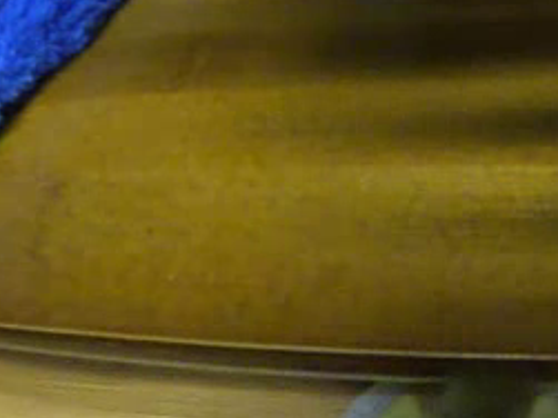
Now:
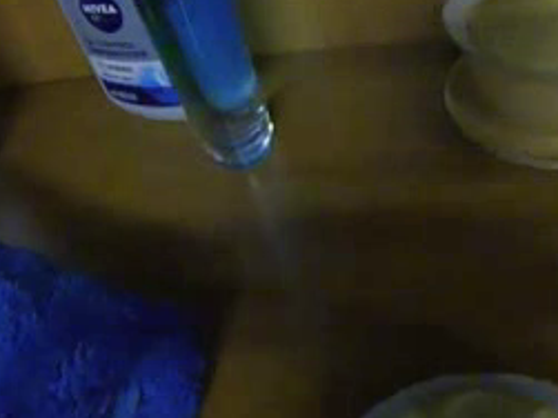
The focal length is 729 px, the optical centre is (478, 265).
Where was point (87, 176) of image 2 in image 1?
out of view
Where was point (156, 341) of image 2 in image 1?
out of view
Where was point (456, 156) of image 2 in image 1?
out of view
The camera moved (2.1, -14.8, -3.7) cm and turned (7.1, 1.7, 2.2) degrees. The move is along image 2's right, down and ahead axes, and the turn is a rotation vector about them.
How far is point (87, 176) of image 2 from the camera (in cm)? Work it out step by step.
Match in image 1: out of view, so can't triangulate
Depth by eye ≈ 29.2 cm
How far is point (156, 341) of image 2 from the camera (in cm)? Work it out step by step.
Match in image 1: out of view, so can't triangulate
Depth by eye ≈ 18.9 cm
